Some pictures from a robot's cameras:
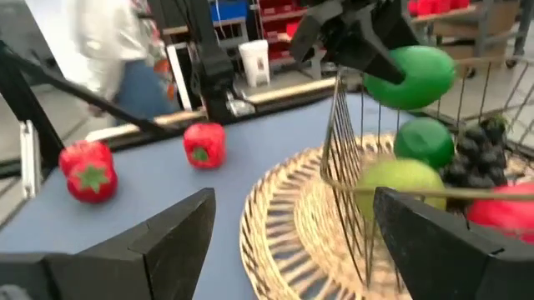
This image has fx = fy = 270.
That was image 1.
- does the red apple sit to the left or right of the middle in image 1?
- Right
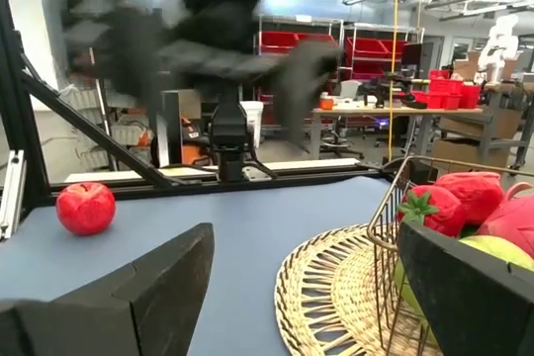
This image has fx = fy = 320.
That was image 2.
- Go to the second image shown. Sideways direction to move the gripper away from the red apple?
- Right
